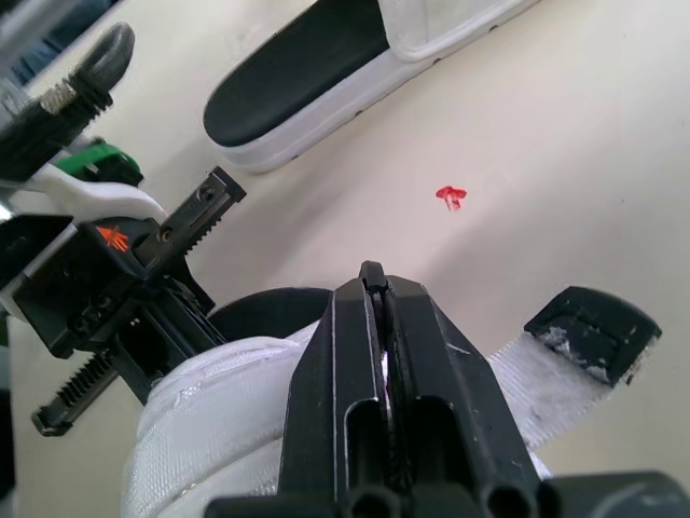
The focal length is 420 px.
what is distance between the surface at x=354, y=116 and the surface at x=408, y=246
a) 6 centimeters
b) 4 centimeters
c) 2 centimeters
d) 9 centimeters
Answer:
d
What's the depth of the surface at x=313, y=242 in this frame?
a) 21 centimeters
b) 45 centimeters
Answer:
a
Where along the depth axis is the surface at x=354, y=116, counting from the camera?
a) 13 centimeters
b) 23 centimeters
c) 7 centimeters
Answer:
b
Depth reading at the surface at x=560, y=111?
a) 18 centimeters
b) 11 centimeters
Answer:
a
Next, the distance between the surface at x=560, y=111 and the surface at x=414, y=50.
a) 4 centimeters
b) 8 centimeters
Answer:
b
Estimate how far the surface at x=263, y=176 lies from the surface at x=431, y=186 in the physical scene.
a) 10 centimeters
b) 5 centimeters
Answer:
a
